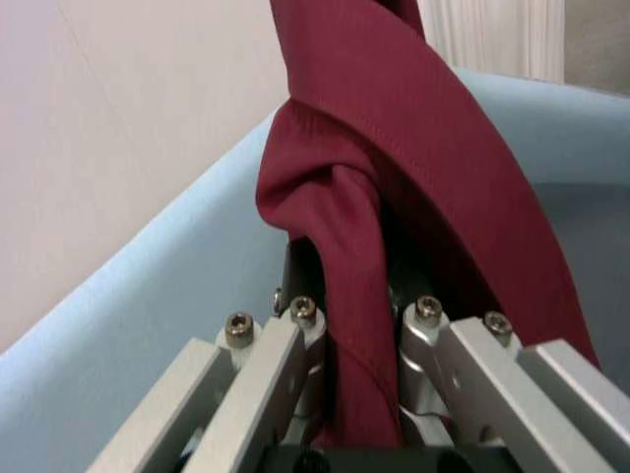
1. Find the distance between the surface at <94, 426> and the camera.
49.3 centimeters
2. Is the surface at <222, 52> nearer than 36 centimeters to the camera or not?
no
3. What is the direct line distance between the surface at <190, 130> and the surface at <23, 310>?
38.8 centimeters
